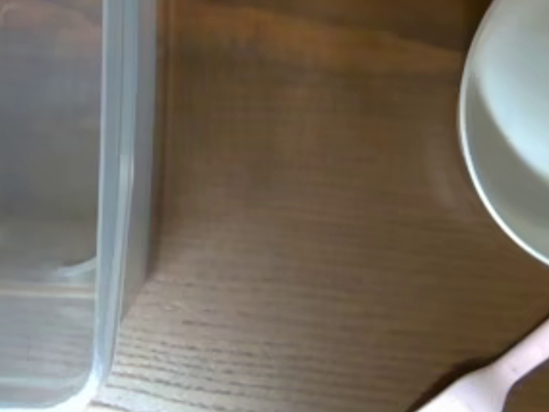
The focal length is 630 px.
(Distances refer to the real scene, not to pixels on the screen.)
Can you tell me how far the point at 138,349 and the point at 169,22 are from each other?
135 millimetres

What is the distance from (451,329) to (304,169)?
0.301 ft

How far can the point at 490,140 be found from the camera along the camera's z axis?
0.255 metres

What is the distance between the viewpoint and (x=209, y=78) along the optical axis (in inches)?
10.09

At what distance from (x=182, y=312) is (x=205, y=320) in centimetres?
1.0

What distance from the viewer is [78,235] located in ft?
0.855

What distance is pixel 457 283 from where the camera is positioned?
26.1cm

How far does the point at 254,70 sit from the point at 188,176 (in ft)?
0.165

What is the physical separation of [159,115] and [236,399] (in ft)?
0.407

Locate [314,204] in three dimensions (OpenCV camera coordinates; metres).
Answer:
(0.016, 0.000, 0.259)

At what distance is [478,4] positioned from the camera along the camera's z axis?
0.253m

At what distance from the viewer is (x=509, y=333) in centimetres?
26.2

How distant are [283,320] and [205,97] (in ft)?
0.318

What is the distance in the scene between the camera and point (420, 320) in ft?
0.860

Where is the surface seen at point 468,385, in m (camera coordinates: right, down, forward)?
(0.080, 0.075, 0.256)

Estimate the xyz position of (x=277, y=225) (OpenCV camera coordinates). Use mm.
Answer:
(1, 8, 260)

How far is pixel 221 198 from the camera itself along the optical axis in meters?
0.260

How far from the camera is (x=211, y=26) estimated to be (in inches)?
10.02
